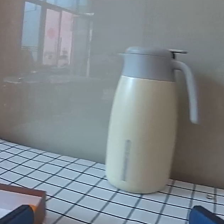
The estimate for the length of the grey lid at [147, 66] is 9 centimetres.
